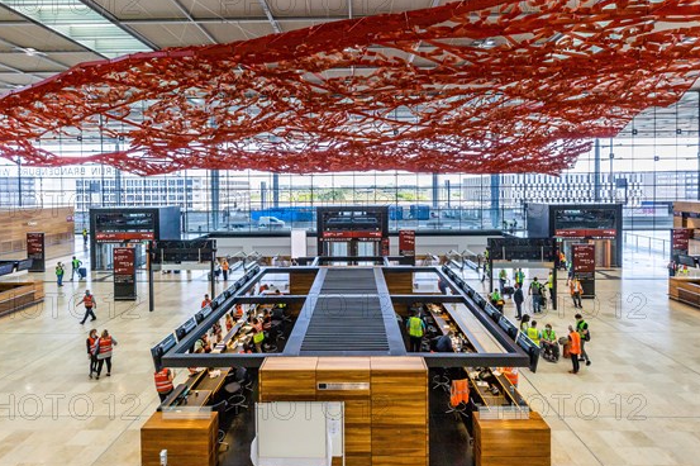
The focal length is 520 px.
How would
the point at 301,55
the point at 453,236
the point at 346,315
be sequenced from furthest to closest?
the point at 453,236
the point at 346,315
the point at 301,55

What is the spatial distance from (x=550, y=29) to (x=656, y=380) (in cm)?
927

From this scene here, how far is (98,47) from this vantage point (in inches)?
510

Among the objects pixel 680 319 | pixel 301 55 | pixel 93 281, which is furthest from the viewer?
pixel 93 281

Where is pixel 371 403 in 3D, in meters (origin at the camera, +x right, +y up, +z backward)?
(0.28, -2.25, -6.78)

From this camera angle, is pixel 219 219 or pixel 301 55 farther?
pixel 219 219

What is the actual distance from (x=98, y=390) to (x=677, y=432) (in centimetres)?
1027

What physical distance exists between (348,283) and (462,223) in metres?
22.2

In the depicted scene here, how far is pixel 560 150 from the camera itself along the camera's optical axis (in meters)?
17.8

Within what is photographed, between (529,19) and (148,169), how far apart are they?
51.1 ft

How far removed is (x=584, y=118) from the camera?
8694 millimetres

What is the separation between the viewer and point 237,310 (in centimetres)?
1408

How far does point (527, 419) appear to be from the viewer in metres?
7.05

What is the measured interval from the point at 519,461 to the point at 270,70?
5805mm

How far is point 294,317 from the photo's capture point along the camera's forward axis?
51.4 feet

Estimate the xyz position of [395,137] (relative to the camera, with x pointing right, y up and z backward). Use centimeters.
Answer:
(85, 178, -963)

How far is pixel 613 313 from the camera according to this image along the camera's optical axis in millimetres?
16581

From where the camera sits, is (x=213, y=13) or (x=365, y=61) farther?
(x=213, y=13)

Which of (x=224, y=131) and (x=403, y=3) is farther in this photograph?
(x=403, y=3)

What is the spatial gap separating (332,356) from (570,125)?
25.5 ft

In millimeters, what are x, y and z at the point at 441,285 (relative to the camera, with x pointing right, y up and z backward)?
(2611, -1510, -14802)

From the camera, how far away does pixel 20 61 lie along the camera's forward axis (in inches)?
593

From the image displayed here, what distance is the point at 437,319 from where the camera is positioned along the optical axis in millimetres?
13335
